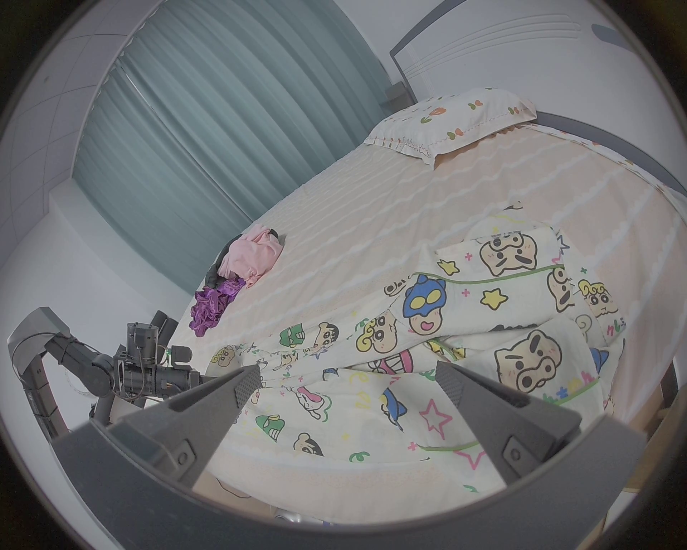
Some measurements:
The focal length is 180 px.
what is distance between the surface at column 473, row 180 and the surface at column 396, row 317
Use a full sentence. The distance of the surface at column 473, row 180 from the surface at column 396, row 317 is about 30.3 centimeters.
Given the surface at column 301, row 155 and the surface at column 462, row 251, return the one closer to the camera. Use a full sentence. Weighing the surface at column 301, row 155 against the surface at column 462, row 251 for camera distance, the nearer is the surface at column 462, row 251.
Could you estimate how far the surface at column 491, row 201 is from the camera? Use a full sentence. The estimated depth of the surface at column 491, row 201 from the camera is 22.4 centimeters.
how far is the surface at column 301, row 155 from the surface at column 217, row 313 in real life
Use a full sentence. Measured point to point, the surface at column 217, row 313 and the surface at column 301, row 155 are 133.8 centimeters apart.
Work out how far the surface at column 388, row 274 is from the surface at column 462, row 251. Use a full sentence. The direct distance between the surface at column 388, row 274 and the surface at column 462, row 251 works out to 11.0 centimeters.
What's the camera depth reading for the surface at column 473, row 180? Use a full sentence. The surface at column 473, row 180 sits 27.2 centimeters from the camera.
